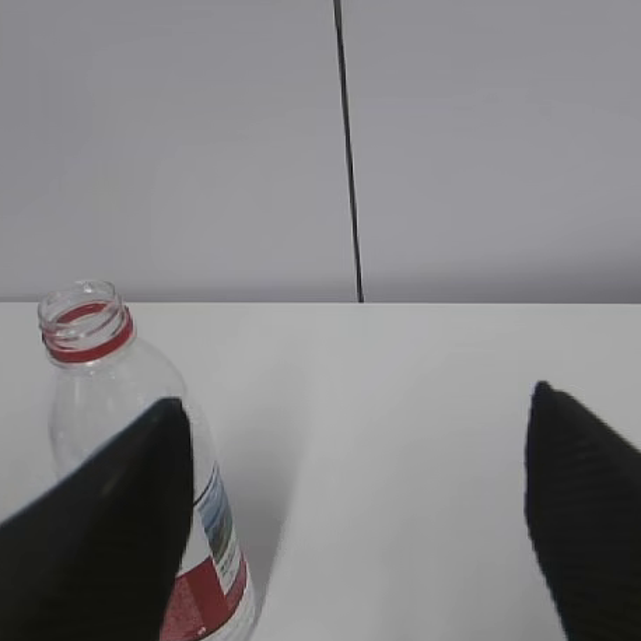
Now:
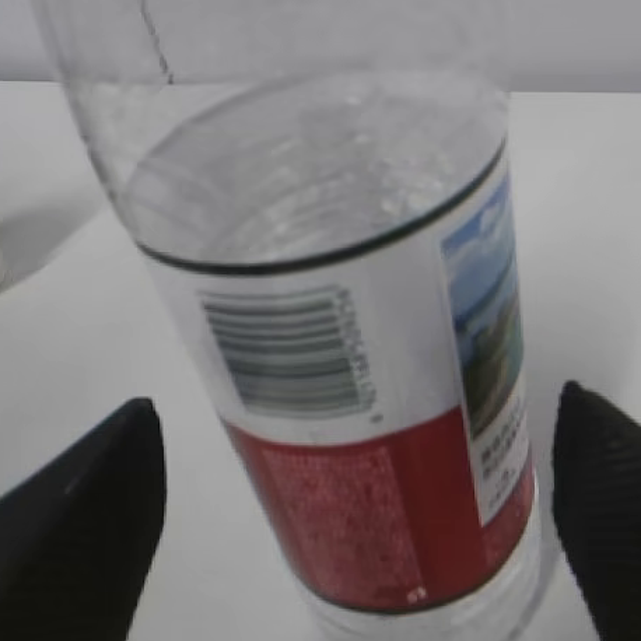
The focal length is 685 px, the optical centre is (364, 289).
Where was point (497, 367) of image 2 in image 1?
[222, 535]
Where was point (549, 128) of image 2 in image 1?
[243, 330]
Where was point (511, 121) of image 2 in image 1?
[219, 325]
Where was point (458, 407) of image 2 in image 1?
[209, 556]
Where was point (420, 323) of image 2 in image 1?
[193, 534]
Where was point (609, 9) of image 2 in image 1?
[269, 251]
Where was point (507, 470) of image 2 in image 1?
[231, 571]
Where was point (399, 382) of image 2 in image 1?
[188, 554]
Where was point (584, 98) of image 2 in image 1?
[262, 304]
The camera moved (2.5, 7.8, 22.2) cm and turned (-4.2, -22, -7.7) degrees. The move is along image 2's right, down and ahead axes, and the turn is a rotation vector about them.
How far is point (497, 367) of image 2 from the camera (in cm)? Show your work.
Same point in image 1: (222, 535)
Lens distortion: small
With the camera's turn undone = (222, 535) rotated by (4.2, 22, 7.7) degrees = (460, 474)
Disparity in y = 474 - 367 = 107 px
Pixels from centre = 474 - 289 = 185 px
Depth = (focal length * move down - pixels from centre * move ahead) / disparity = (685 * 7.8 - 185 * 22.2) / 107 = (5343 - 4107) / 107 = 1236 / 107 = 11.6 cm
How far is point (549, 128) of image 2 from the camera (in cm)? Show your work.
Same point in image 1: (243, 330)
Lens distortion: small
With the camera's turn undone = (243, 330) rotated by (4.2, 22, 7.7) degrees = (508, 281)
Disparity in y = 281 - 128 = 153 px
Pixels from centre = 281 - 289 = -8 px
Depth = (focal length * move down - pixels from centre * move ahead) / disparity = (685 * 7.8 - (-8) * 22.2) / 153 = (5343 - (-177.6)) / 153 = 5520.6 / 153 = 36.1 cm
